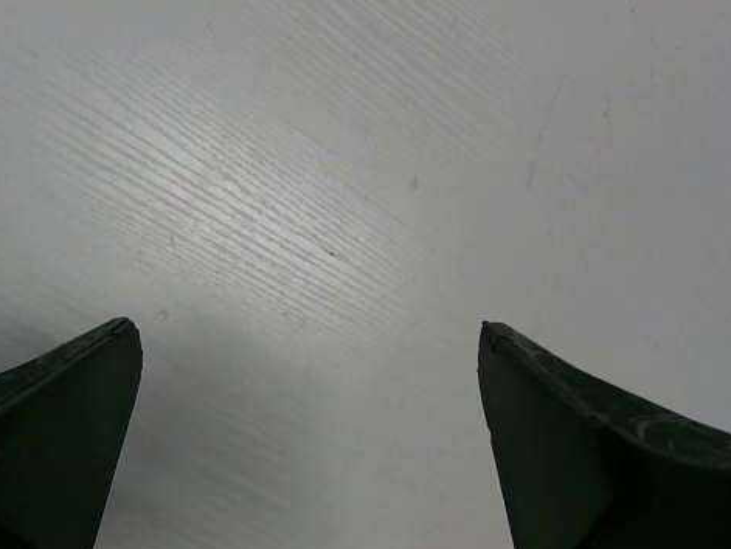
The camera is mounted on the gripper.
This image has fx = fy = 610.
Of the two, pixel 42,36 and pixel 571,48, the one nearest the camera is pixel 42,36.
Weighing pixel 348,127 against pixel 93,470 for camera distance, the nearer is pixel 93,470.
The camera sees pixel 497,162 at a depth of 30 centimetres.
From the viewpoint of this photo, pixel 194,497 is 24 centimetres away.
The camera is separated from pixel 356,10 by 27 centimetres.
